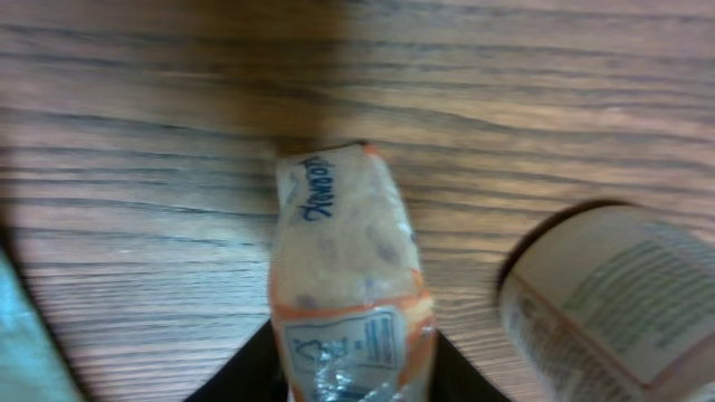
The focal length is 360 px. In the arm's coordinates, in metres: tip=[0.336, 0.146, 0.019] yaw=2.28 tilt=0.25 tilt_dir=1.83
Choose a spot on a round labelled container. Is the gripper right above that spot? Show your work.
Round labelled container: pixel (609, 302)
Spot straight below the gripper: (337, 271)
Error right in the image: about 0.066 m
Error up in the image: about 0.008 m (measured parallel to the ground, though from here the point appears below the landing spot)
Image right, in the arm's axes = (cos(yaw), sin(yaw)) = (cos(2.28), sin(2.28)) = (-0.651, 0.759)
Image up, in the arm's axes = (-sin(yaw), cos(yaw)) = (-0.759, -0.651)
Move = error right * image right + error up * image up = 0.066 * (-0.651, 0.759) + 0.008 * (-0.759, -0.651) = (-0.049, 0.045) m
New position = tip + move = (0.336, 0.146) + (-0.049, 0.045) = (0.287, 0.191) m
Length of the move = sqrt((-0.049)^2 + 0.045^2) = 0.067 m
Lined up (within 0.02 m)? 0.067 >= 0.02, so no
